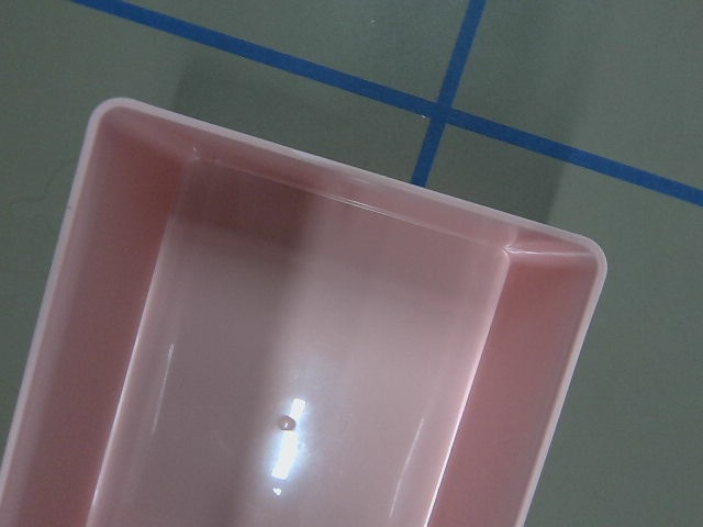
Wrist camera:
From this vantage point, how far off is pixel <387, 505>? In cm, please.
Approximately 34.3 cm.
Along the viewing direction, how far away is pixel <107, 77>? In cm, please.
Maybe 32.7 cm.
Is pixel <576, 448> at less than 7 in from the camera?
No
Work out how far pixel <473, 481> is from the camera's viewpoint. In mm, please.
300 mm.
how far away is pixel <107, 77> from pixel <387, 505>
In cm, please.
Roughly 33.8 cm in a straight line.
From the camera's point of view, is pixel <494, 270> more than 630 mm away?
No
